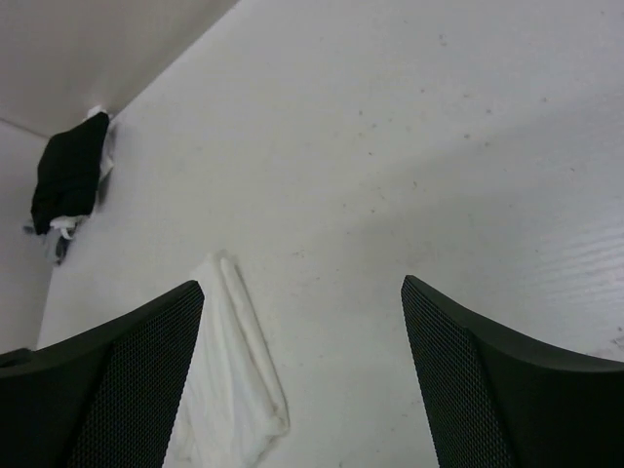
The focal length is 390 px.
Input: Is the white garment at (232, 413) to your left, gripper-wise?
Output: yes
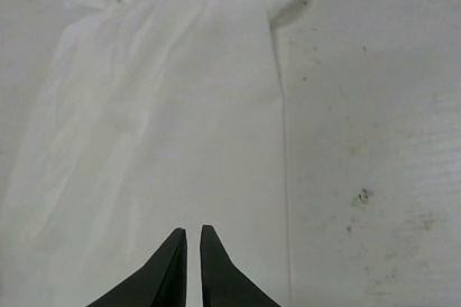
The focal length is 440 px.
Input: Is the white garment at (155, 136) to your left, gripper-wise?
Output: yes
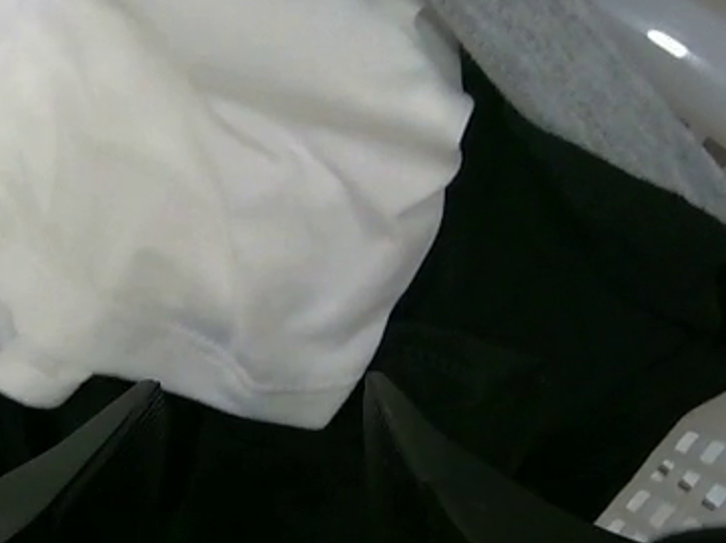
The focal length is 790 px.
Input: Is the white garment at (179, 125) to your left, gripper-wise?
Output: yes
